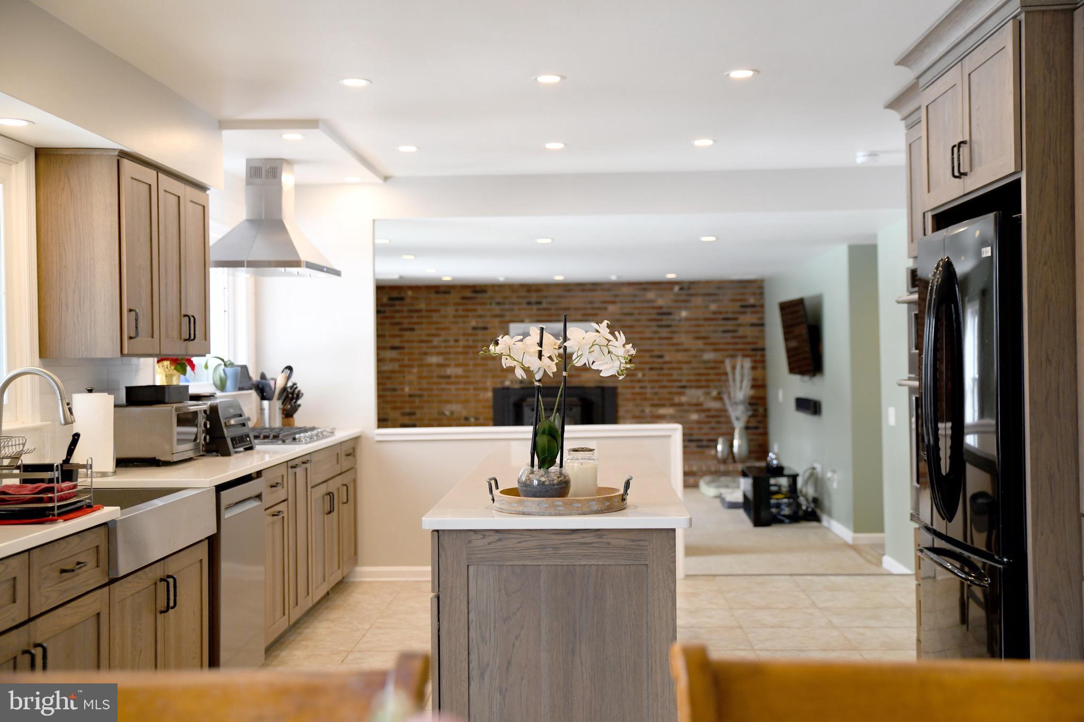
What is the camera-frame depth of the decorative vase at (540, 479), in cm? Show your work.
Edge pixels: (517, 480), (570, 484)
Physical size across the view ≈ 14.8 cm
Apparent size = √((570 − 517)² + (484 − 480)²) = 53 px
Focal length ≈ 1260 px
Depth = focal length × physical size / apparent size = 1260 × 14.8 / 53 = 351.8 cm
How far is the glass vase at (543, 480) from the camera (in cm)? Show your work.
Edge pixels: (517, 480), (570, 484)
Physical size across the view ≈ 14.8 cm
Apparent size = √((570 − 517)² + (484 − 480)²) = 53 px
Depth = focal length × physical size / apparent size = 1260 × 14.8 / 53 = 351.8 cm
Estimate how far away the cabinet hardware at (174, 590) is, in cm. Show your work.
Edge pixels: (171, 575), (173, 609)
Physical size across the view ≈ 11.5 cm
Apparent size = √((173 − 171)² + (609 − 575)²) = 34 px
Depth = focal length × physical size / apparent size = 1260 × 11.5 / 34 = 426.2 cm
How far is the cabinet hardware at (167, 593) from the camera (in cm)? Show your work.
Edge pixels: (166, 577), (165, 613)
Physical size across the view ≈ 11.8 cm
Apparent size = √((166 − 165)² + (613 − 577)²) = 36 px
Depth = focal length × physical size / apparent size = 1260 × 11.8 / 36 = 413.0 cm
